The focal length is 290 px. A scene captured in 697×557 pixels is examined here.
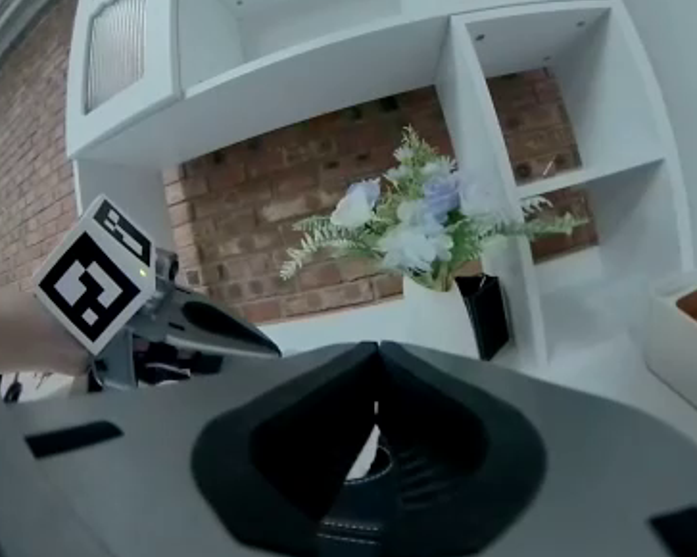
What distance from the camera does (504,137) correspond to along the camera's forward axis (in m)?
0.545

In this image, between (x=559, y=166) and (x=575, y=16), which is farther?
(x=559, y=166)

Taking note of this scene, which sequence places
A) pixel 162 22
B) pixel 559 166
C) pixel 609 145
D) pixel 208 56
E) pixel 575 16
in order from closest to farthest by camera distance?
pixel 575 16
pixel 162 22
pixel 609 145
pixel 208 56
pixel 559 166

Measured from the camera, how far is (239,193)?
68.8 cm

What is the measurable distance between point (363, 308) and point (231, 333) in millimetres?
402

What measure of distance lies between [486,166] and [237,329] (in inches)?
13.93

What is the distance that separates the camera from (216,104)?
1.283 feet

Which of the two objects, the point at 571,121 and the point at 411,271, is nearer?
the point at 411,271

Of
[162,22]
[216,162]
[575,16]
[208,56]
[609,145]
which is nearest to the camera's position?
[575,16]

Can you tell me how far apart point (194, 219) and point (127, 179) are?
21.1 cm

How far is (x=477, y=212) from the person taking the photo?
22.3 centimetres

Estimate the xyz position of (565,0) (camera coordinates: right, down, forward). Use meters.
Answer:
(0.306, -0.369, 0.216)

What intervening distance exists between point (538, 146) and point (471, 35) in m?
0.370

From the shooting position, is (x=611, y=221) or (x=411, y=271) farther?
(x=611, y=221)

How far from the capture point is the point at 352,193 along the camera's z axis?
0.894 ft

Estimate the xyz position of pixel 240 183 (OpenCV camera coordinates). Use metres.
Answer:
(-0.274, -0.227, 0.681)

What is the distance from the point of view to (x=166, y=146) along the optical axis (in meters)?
0.505

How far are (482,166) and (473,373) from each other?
361 millimetres

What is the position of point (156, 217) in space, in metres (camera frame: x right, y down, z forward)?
(-0.465, -0.123, 0.631)

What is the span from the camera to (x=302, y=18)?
1.598 ft

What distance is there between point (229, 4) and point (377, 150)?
0.495 m

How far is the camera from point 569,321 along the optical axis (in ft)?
1.540

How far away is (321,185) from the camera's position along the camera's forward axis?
2.114ft
